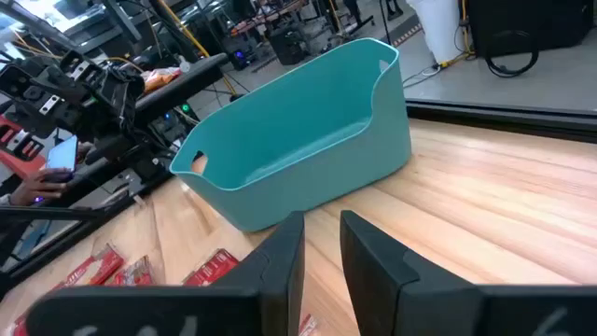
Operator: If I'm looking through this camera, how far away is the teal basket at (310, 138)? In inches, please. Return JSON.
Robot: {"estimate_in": 19.3}
